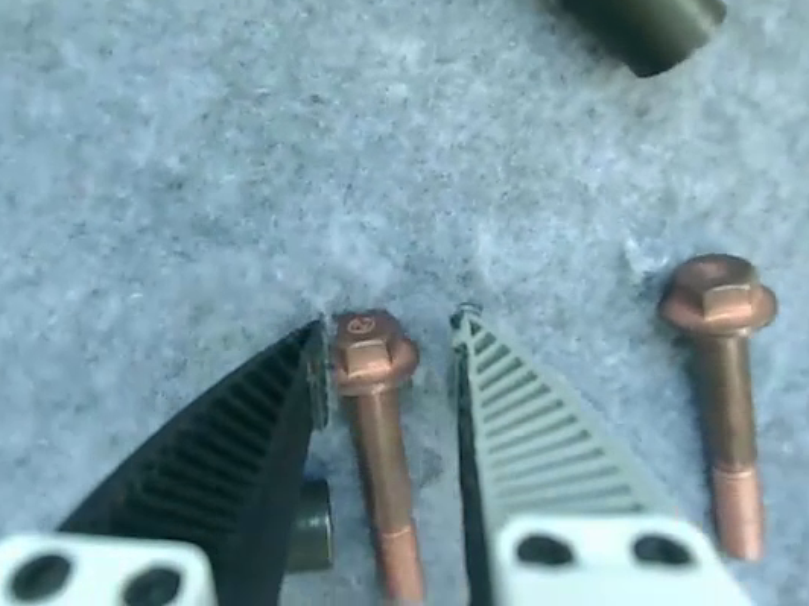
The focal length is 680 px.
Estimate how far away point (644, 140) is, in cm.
13.4
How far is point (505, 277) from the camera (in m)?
0.139
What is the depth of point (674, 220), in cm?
13.8
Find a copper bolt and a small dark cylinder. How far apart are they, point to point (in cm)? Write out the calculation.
Copper bolt: at (373, 351), depth ≈ 12.9 cm
Small dark cylinder: at (314, 538), depth ≈ 13.5 cm
Gap in the image plane ≈ 3.9 cm
Depth gap = 13.5 − 12.9 = 0.6 cm
Straight-line distance = √(gap in the image plane² + depth gap²) = √(3.9² + 0.6²) = 3.9 cm
